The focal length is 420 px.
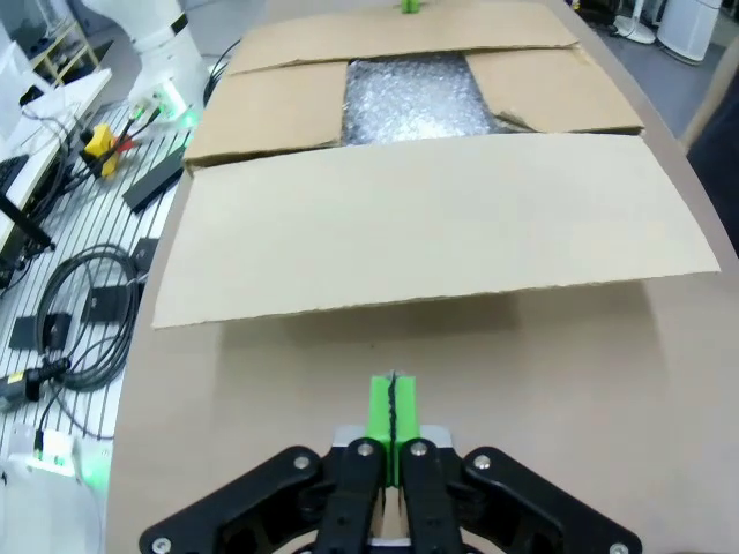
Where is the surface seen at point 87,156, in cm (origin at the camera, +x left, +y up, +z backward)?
(55.0, 25.6, -64.1)

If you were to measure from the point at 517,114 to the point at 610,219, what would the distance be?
0.11 m

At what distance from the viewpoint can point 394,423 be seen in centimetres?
12.1

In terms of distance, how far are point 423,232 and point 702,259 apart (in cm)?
17.2

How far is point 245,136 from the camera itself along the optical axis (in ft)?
0.94

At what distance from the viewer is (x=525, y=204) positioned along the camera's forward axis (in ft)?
0.73

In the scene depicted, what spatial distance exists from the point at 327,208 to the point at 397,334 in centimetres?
11.5

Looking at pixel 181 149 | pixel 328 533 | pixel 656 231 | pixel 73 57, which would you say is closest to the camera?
pixel 328 533

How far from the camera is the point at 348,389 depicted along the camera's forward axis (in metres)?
0.29

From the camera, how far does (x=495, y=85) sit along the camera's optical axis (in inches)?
11.60

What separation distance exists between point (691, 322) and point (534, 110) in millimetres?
223

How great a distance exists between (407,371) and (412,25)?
1.076 feet

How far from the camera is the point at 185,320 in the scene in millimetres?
211

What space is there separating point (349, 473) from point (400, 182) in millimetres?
187

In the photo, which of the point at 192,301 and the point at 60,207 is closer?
the point at 192,301

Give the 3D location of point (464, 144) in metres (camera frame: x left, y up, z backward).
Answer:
(-0.063, 0.095, -0.259)

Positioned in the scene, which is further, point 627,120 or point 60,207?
point 60,207

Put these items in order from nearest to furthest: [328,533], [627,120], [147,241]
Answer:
[328,533], [627,120], [147,241]

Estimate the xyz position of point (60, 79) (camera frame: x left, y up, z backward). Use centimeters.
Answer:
(216.8, 146.6, -202.6)

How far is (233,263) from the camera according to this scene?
0.745 feet

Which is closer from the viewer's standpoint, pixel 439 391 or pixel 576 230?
pixel 576 230

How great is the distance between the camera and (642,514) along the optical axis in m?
0.21

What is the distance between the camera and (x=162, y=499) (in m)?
0.26
